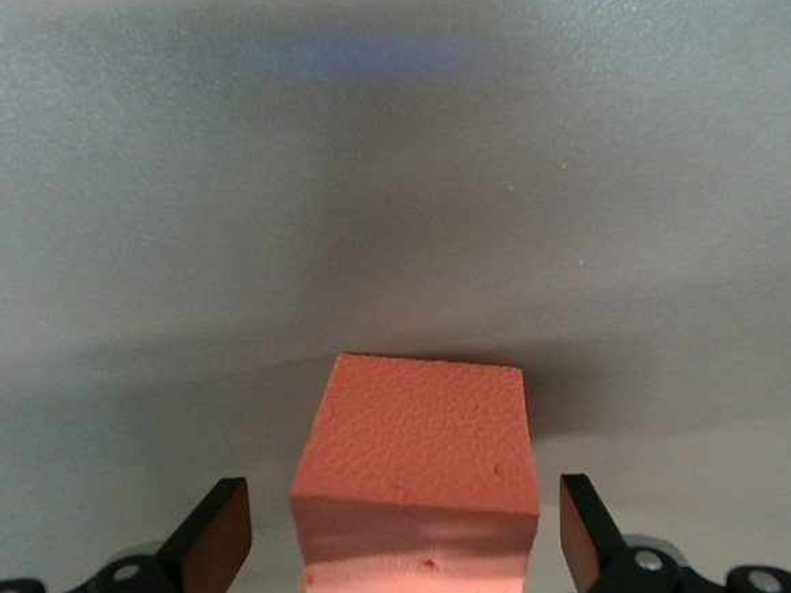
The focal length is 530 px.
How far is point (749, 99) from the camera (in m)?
0.134
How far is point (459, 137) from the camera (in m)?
0.141
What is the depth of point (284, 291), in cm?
16.4
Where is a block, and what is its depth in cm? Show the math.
Pixel: (414, 488)
Opposite edges: (291, 487), (536, 487)
Apparent size = 536 − 291 = 245 px
Real size ≈ 5.8 cm
Depth = focal length × real size ÷ apparent size = 530 × 5.8 ÷ 245 = 12.5 cm
